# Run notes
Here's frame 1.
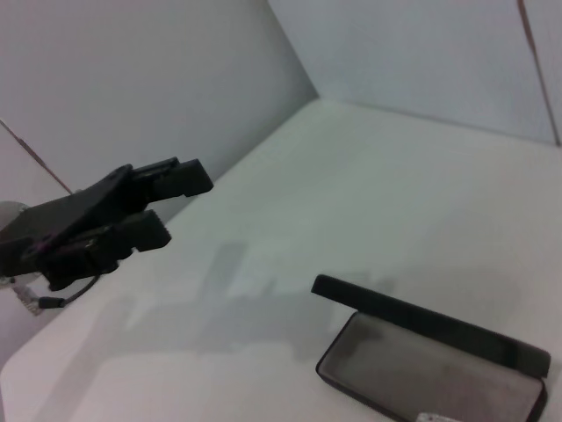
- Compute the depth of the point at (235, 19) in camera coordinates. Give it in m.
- 0.715 m
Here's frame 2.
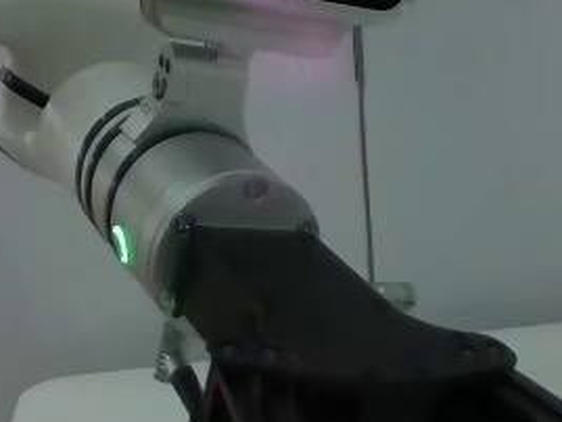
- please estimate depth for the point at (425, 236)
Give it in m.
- 0.775 m
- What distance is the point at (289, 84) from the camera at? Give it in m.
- 0.743 m
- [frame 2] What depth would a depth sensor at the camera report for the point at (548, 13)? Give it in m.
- 0.746 m
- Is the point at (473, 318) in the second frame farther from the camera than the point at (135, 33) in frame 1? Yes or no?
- yes
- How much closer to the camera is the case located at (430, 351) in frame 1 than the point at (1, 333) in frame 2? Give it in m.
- 0.370 m
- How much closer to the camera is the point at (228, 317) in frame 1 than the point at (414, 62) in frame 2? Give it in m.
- 0.198 m
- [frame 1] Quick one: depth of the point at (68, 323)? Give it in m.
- 0.689 m
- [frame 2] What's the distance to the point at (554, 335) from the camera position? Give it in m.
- 0.750 m
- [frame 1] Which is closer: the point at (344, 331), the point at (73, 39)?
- the point at (344, 331)
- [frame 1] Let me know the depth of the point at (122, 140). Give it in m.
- 0.688 m
